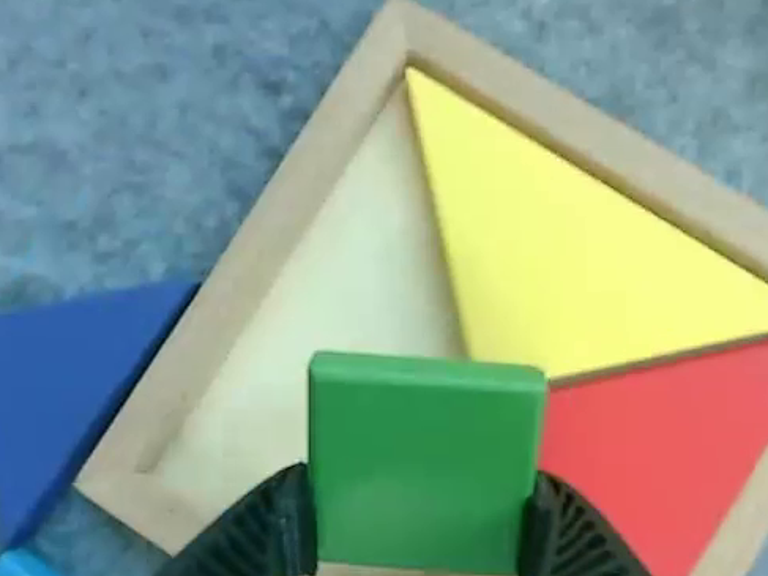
Question: To bring the red triangle near (667, 452) to the square wooden tray near (254, 254), should the robot move it toward the left or the right side of the image? Format: JSON
Answer: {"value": "left"}

Question: Which direction must the large yellow triangle near (571, 245) be moved, horizontally, to be centred in the photograph? Format: JSON
Answer: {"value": "left"}

Question: The large yellow triangle near (571, 245) is the target. Which way does the green square block near (426, 460) have to move in the image to reach it, right or left? Format: JSON
Answer: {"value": "right"}

Question: The green square block near (426, 460) wider than 7 centimeters? Format: JSON
Answer: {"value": false}

Question: Vertical direction only, in the image: which way is the large yellow triangle near (571, 245) from the green square block near (426, 460), up or down? Format: JSON
Answer: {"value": "up"}

Question: Judging by the image, which way, down or up, should the square wooden tray near (254, 254) go to reach the green square block near (426, 460)? Format: JSON
Answer: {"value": "down"}

